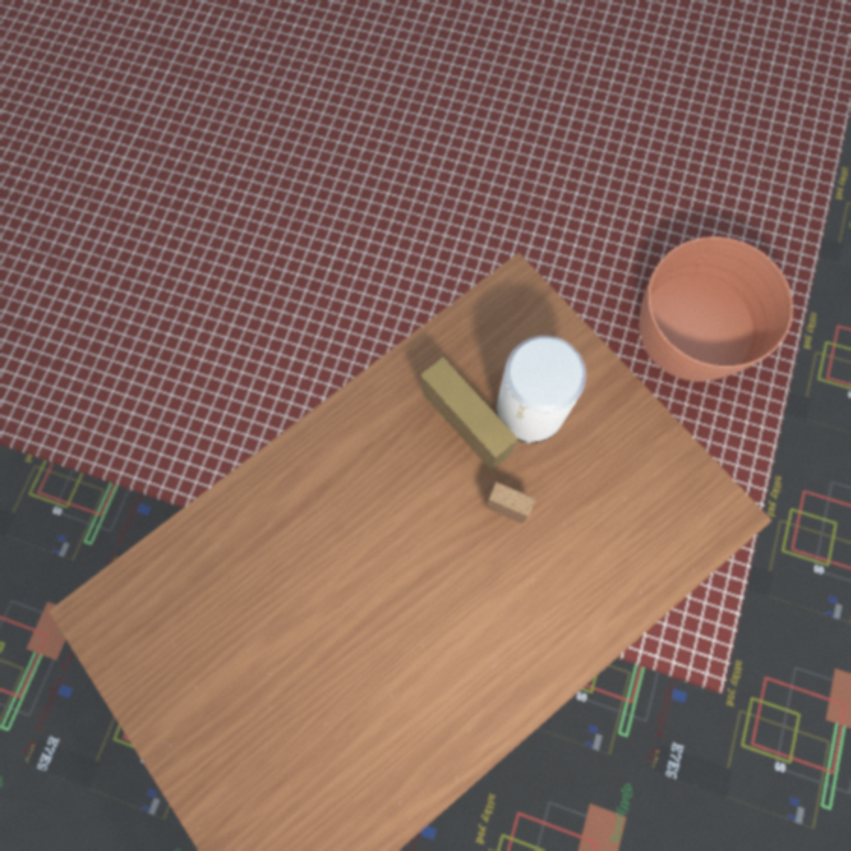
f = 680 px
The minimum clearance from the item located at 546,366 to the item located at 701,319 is 0.09 m.
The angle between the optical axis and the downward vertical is 14°.
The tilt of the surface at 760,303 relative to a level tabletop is 80°.
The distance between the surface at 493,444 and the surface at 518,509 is 0.06 m.
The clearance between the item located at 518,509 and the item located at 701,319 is 0.19 m.
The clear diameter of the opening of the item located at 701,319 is 0.13 m.
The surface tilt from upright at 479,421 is 89°.
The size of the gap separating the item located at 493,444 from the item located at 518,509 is 0.02 m.
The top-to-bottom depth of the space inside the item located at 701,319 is 0.06 m.
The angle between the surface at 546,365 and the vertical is 90°.
